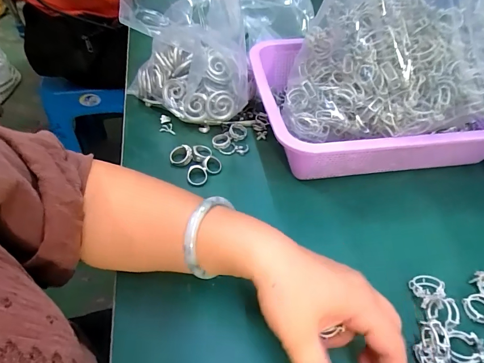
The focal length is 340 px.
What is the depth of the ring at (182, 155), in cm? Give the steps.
Edges: (169, 155), (193, 155)
Actual size ~ 2.9 cm
Size in the image = 193 - 169 = 24 px
Depth = focal length * actual size / size in the image = 340 * 2.9 / 24 = 41.1 cm
